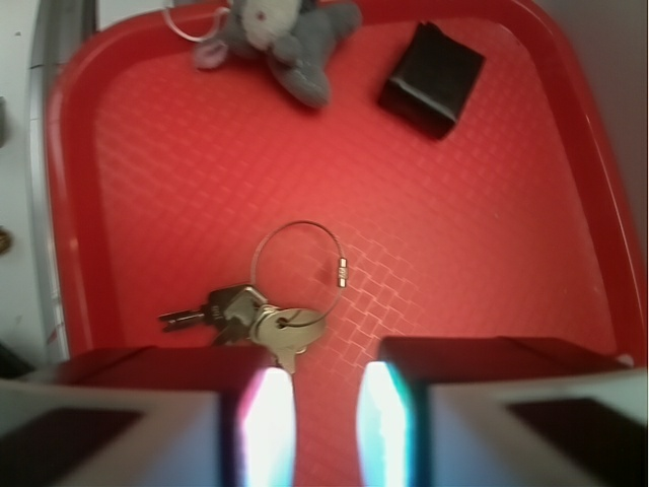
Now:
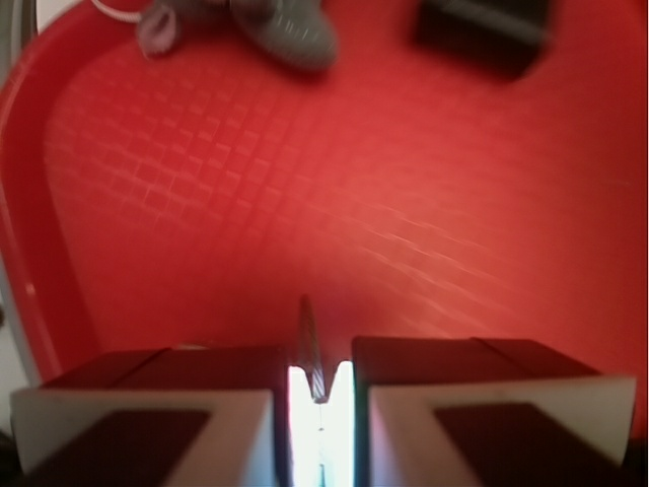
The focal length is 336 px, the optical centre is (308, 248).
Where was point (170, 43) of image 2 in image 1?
[217, 64]
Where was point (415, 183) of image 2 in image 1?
[365, 192]
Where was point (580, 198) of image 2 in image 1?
[468, 221]
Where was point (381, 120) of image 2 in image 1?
[350, 148]
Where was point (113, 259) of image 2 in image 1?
[140, 206]
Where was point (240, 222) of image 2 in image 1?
[243, 196]
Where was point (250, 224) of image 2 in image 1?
[250, 199]
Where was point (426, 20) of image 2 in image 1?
[388, 91]
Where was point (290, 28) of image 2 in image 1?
[304, 80]
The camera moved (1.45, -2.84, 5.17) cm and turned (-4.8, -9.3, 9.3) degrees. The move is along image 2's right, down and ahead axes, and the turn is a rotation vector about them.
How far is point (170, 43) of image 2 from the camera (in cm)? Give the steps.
Match in image 1: (217, 64)
Lens distortion: too large to triangulate
Depth ≈ 12.1 cm
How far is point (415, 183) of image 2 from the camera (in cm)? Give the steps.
Match in image 1: (365, 192)
Lens distortion: small
Corrected for the turn = (365, 192) rotated by (4.8, 9.3, -9.3) degrees = (412, 146)
Disparity in y = 146 - 183 = -37 px
Pixels from centre = 146 - 248 = -102 px
Depth = (focal length × move down - pixels from centre × move ahead) / disparity = (336 × (-2.84) - (-102) × 5.17) / (-37) = (-954.24 - (-527.34)) / (-37) = -426.9 / (-37) = 11.5 cm
